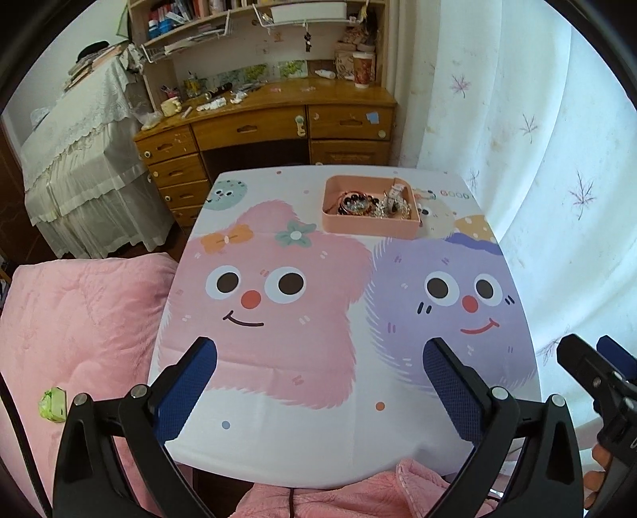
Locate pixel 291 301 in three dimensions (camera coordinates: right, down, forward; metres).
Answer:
(-0.040, 0.048, 0.380)

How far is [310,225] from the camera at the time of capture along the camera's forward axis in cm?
46.9

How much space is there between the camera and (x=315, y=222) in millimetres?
473

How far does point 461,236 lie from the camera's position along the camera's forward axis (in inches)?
17.29

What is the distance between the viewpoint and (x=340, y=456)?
0.818 feet

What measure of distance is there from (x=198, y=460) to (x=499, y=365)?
0.480 m

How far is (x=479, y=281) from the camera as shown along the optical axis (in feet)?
1.239

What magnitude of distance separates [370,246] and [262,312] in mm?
218

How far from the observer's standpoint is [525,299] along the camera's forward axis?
335mm

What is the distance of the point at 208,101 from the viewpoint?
2.921ft

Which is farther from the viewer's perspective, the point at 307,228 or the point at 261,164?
the point at 261,164

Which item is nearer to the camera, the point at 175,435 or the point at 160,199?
the point at 175,435

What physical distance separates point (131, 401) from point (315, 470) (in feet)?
0.945

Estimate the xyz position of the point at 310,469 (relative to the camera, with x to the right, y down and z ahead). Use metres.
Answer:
(-0.008, 0.257, 0.240)

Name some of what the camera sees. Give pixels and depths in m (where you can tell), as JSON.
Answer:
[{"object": "counter", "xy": [319, 434], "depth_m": 0.268}, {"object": "curtain", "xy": [538, 159]}, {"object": "pink tray", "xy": [368, 229], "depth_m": 0.435}]

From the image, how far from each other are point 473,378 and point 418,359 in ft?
0.896

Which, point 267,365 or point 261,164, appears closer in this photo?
point 267,365

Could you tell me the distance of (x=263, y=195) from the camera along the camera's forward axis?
0.529 metres
